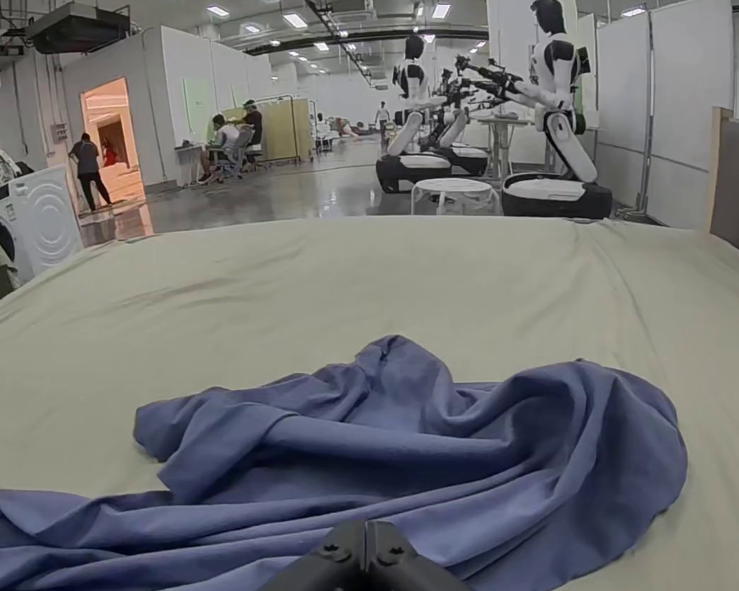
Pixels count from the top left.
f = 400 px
Prompt: Please tell me whether pixel (644,87) or pixel (420,357) is farther from the camera. Tell me briefly.
Response: Seen from the camera, of pixel (644,87) and pixel (420,357) the further one is pixel (644,87).

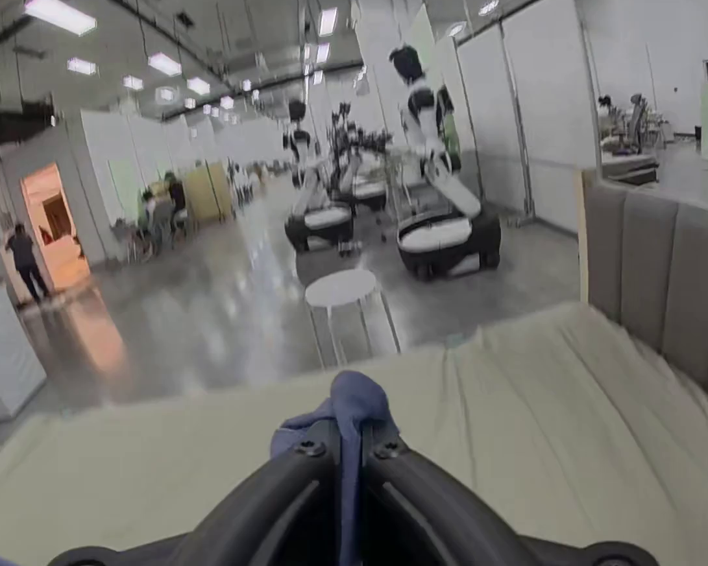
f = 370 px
Prompt: Please tell me whether pixel (63,296) or pixel (394,223) is farther from the camera. Tell me briefly.
Response: Seen from the camera, of pixel (63,296) and pixel (394,223) the further one is pixel (63,296).

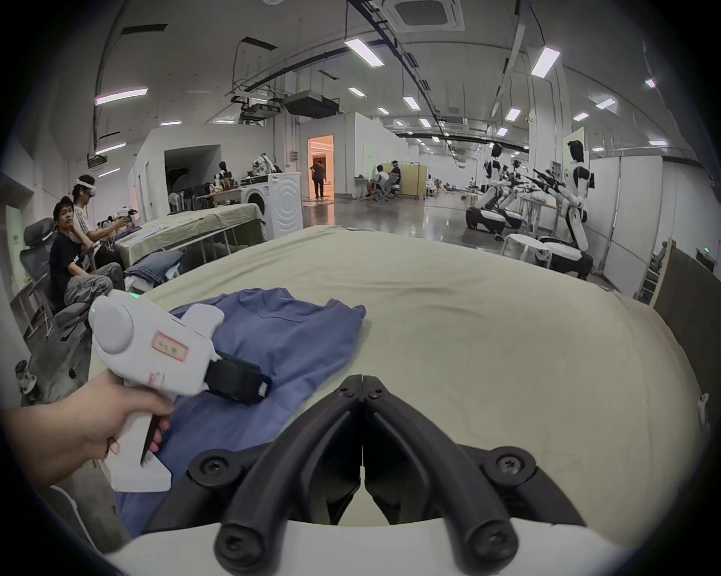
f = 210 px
Prompt: Please tell me whether pixel (411,232) or pixel (286,201) is farther from the camera. Tell me briefly.
Response: Seen from the camera, of pixel (411,232) and pixel (286,201) the further one is pixel (411,232).

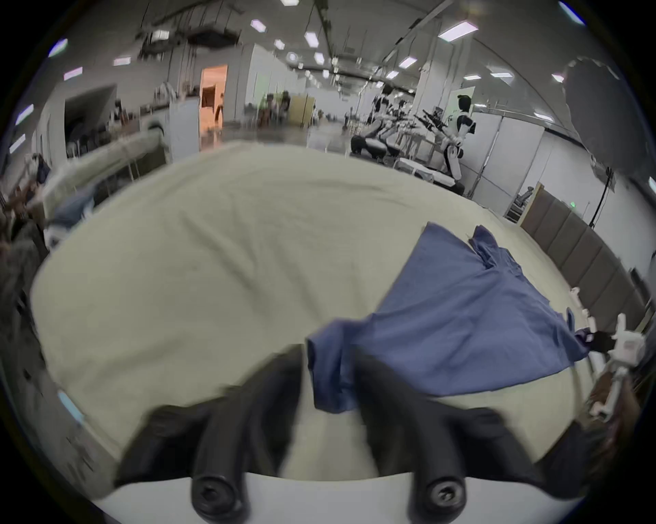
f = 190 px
Prompt: Please tell me whether pixel (375,197) or pixel (242,229) is farther from the camera. Tell me briefly.
Response: Seen from the camera, of pixel (375,197) and pixel (242,229) the further one is pixel (375,197).

